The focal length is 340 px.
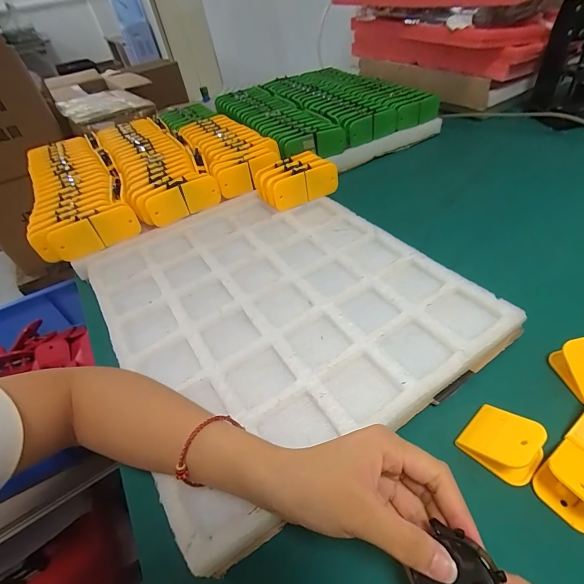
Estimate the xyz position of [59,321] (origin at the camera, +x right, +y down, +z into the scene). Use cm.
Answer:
(-37.0, 4.8, 58.2)

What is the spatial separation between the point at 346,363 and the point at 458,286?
15.6cm

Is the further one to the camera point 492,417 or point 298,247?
point 298,247

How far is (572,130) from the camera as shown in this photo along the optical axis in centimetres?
66.9

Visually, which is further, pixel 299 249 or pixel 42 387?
pixel 299 249

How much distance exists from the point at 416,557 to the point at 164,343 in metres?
0.305

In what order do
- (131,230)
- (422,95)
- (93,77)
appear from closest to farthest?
(131,230) → (422,95) → (93,77)

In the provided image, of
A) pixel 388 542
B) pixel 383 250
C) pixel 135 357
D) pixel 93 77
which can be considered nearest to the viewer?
pixel 388 542

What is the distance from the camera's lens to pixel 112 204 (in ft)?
1.719

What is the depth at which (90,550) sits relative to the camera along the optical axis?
614mm

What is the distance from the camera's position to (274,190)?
518mm

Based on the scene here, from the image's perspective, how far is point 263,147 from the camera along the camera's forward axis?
0.607 m

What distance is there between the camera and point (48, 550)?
59.8 cm

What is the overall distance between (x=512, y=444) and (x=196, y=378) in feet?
0.913

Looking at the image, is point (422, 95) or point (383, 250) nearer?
point (383, 250)

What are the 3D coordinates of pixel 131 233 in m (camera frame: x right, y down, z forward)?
(-0.234, -0.085, 0.534)

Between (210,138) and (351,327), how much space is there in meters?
0.506

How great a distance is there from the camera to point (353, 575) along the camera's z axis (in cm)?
22.7

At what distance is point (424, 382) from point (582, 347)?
0.502 ft

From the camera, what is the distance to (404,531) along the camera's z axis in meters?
0.169

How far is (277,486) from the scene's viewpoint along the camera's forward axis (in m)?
0.202

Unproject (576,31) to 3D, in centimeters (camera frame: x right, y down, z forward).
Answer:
(53.4, -48.7, 62.7)

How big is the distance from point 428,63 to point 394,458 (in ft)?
3.154
